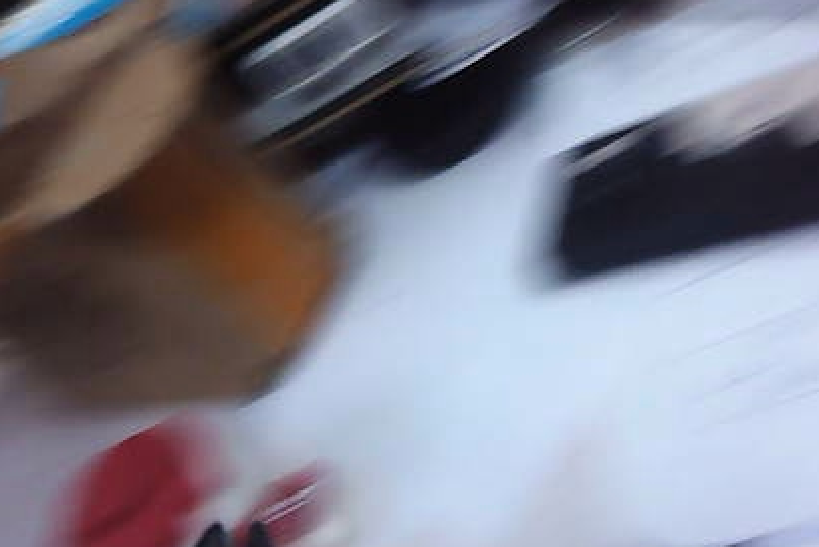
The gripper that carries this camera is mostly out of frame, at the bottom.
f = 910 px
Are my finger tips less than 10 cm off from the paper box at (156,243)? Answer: No.
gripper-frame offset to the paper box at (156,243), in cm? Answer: 6.8 cm left, then 14.2 cm down, then 24.9 cm forward.
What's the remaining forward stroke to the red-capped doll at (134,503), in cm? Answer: Approx. 13.1 cm.
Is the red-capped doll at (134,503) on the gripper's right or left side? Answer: Left.
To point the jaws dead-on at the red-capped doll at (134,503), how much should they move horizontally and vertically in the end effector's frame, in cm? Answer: 5.5 cm left, then 15.8 cm down.
